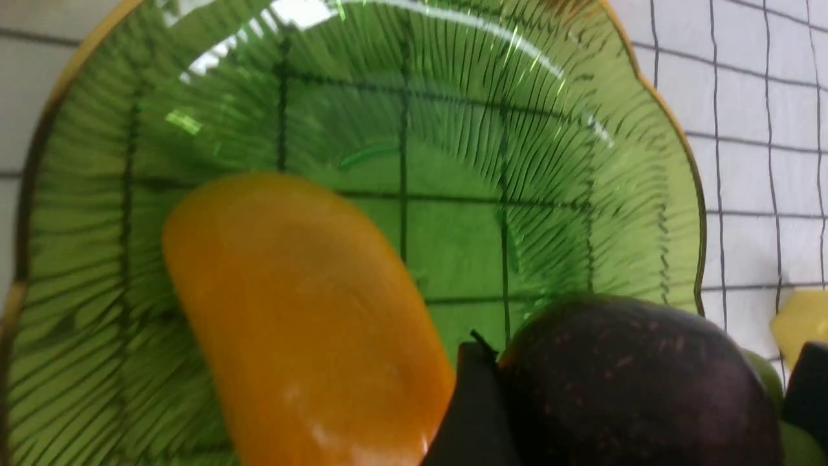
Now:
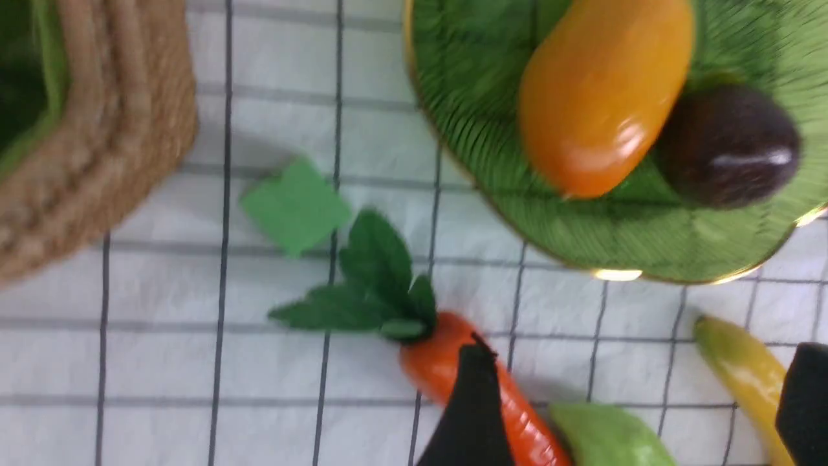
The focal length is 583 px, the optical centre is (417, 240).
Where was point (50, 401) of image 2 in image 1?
out of view
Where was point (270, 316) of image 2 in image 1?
out of view
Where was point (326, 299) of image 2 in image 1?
out of view
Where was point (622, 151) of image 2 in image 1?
out of view
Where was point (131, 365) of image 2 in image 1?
out of view
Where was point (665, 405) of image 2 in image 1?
out of view
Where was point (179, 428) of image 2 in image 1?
out of view
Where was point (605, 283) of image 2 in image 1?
out of view
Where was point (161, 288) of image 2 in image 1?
out of view
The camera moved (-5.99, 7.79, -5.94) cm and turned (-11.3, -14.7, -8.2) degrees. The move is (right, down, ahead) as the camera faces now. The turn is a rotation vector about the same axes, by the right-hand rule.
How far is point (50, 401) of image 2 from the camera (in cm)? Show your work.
Same point in image 1: out of view, so can't triangulate
Depth ~ 24.7 cm
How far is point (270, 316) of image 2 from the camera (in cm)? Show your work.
Same point in image 1: out of view, so can't triangulate
Depth ~ 26.3 cm
